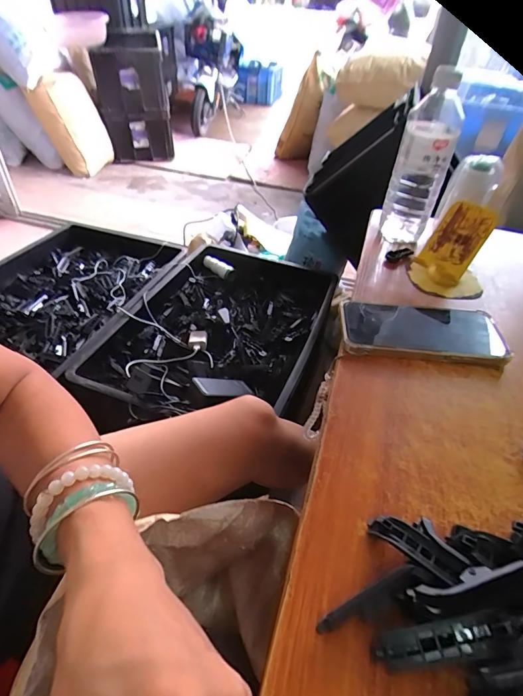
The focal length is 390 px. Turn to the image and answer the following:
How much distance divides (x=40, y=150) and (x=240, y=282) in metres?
2.024

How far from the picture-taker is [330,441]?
31.5 cm

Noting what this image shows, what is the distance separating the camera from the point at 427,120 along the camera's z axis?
0.521 meters

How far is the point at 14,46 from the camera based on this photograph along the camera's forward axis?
2.032m

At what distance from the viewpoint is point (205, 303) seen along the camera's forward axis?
1.014m

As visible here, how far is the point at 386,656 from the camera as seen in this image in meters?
0.210

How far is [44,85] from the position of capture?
213.8 cm

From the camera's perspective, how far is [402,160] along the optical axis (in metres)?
0.524

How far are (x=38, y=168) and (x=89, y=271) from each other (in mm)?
1759

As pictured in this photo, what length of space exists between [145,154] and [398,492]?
2775 mm

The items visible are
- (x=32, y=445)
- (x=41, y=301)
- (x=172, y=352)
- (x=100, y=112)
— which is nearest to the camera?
(x=32, y=445)

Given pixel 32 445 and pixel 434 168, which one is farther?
pixel 434 168

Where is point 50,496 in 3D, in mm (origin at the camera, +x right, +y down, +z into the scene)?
(-117, 82, 214)

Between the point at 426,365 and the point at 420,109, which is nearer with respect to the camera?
the point at 426,365

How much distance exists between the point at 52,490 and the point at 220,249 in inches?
38.57

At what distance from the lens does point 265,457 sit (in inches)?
18.49

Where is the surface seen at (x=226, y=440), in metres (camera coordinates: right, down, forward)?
(-0.039, 0.103, 0.427)

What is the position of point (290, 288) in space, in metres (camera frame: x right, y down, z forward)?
(0.078, -0.163, 1.044)

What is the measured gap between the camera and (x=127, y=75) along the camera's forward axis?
2.244m

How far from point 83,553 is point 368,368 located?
28.9 centimetres

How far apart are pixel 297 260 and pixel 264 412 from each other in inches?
31.88

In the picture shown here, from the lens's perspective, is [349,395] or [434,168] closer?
[349,395]

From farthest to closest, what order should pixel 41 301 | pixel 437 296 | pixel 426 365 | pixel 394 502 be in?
pixel 41 301 > pixel 437 296 > pixel 426 365 > pixel 394 502
